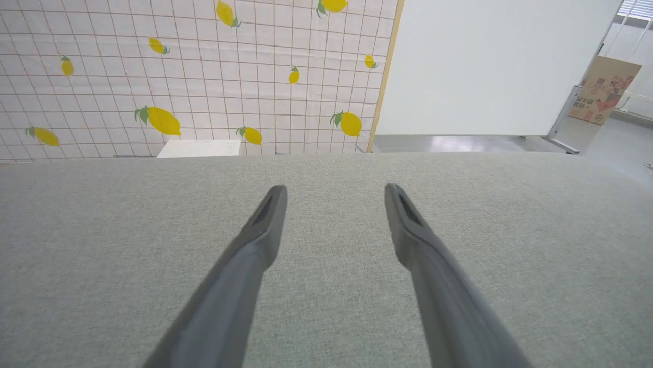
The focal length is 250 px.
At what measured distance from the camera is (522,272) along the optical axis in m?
0.208

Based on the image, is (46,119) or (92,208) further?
(46,119)

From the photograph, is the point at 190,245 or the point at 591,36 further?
the point at 591,36

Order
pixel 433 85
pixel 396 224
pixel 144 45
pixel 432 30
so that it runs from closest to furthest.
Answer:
pixel 396 224
pixel 144 45
pixel 432 30
pixel 433 85

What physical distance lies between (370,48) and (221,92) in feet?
1.517

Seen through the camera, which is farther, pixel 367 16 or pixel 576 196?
pixel 367 16

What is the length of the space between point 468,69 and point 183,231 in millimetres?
1210

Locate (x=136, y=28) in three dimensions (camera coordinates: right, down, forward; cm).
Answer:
(-46.9, -36.5, 60.6)

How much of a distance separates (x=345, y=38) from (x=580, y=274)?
722 mm

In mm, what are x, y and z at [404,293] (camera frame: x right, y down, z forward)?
(59, 87, 183)

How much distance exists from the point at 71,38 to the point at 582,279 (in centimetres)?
102.6

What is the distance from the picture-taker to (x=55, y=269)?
173mm

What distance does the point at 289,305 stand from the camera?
0.552 feet

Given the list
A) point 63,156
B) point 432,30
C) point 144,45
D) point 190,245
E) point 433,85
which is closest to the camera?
point 190,245

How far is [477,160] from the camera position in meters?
0.402

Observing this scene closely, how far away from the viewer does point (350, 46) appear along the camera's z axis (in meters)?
0.736

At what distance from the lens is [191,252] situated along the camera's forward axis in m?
0.197

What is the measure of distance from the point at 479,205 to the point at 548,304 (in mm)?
119

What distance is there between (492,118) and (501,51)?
12.36 inches

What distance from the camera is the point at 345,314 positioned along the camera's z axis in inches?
6.56

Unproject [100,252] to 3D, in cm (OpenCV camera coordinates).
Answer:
(-17.5, 6.1, 18.9)

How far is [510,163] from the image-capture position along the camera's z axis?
404 mm

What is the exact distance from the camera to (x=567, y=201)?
0.312 metres
